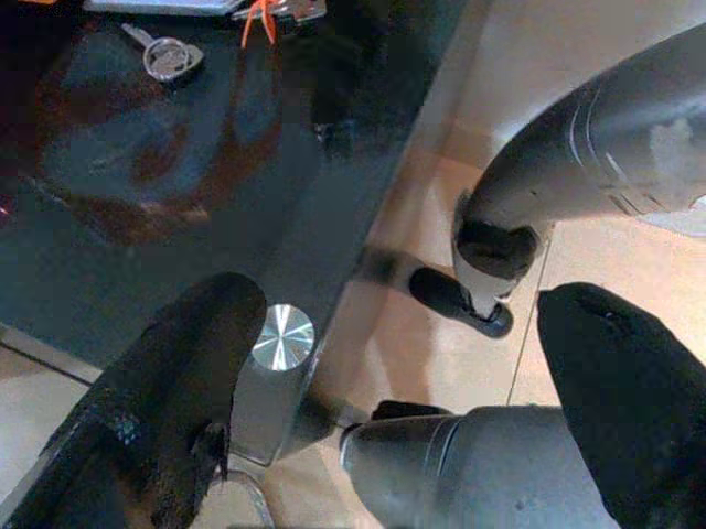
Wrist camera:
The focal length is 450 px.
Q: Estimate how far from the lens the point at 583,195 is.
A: 29.2 cm from the camera.
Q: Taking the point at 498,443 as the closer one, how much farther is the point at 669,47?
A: Approximately 4.4 cm.
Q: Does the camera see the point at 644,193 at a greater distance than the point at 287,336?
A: yes
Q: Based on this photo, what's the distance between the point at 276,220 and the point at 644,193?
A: It comes to 21.0 cm.
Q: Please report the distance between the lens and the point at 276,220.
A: Looks like 21.4 cm.
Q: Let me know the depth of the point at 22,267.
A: About 20.9 cm.
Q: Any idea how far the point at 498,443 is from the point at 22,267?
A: Approximately 23.1 cm.
